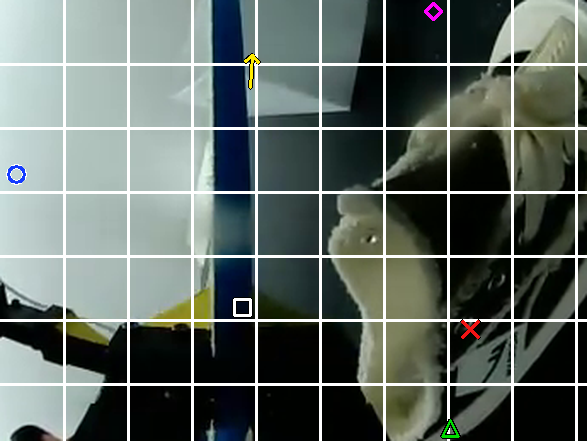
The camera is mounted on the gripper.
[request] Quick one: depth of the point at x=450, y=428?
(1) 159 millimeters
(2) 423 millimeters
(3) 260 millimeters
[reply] 1
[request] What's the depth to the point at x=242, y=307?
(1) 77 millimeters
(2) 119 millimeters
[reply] 1
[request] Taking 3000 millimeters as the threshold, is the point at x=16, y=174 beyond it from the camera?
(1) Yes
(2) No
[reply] 2
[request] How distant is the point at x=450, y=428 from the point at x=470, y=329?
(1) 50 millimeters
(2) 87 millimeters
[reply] 2
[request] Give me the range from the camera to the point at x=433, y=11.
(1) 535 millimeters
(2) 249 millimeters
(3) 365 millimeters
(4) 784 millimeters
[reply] 2
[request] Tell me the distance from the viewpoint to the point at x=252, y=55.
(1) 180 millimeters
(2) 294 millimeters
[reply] 2
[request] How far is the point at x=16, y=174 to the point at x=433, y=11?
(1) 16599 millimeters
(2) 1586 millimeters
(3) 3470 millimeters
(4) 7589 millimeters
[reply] 2
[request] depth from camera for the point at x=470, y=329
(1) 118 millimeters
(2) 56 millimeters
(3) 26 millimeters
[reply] 1
